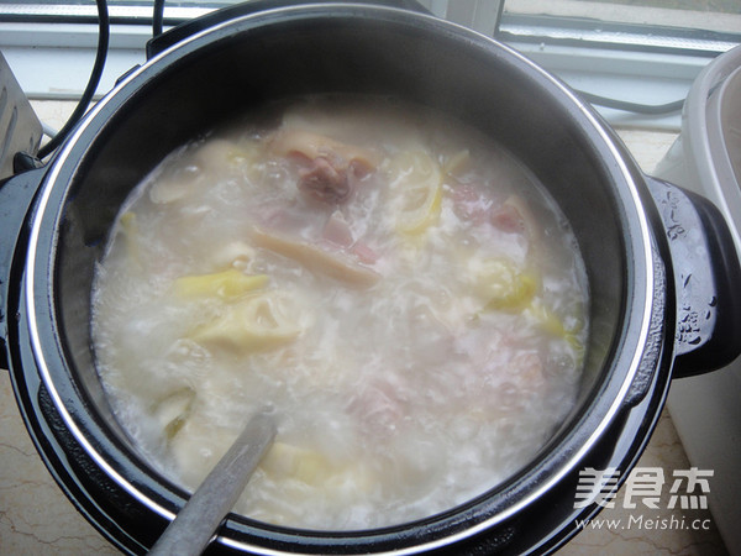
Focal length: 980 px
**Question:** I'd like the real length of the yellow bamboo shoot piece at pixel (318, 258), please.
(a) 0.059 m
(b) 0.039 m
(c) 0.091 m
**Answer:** (a) 0.059 m

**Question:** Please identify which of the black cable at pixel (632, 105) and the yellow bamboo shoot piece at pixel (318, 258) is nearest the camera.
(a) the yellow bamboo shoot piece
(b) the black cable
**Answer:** (a) the yellow bamboo shoot piece

